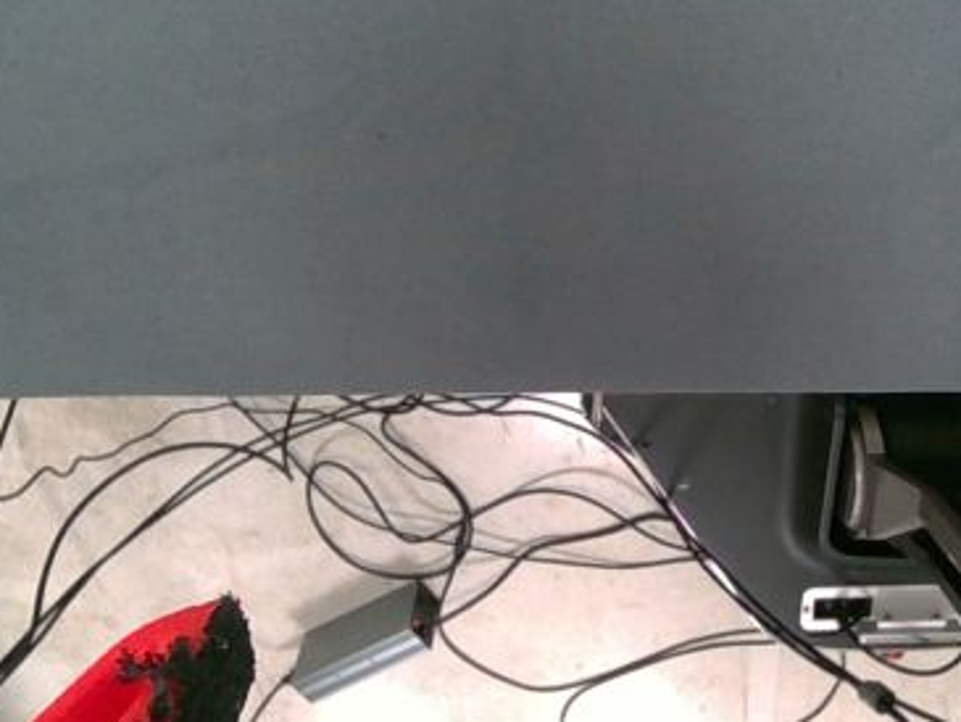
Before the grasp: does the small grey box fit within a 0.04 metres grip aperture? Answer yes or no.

No

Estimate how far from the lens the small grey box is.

1.45 metres

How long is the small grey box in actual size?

0.23 metres

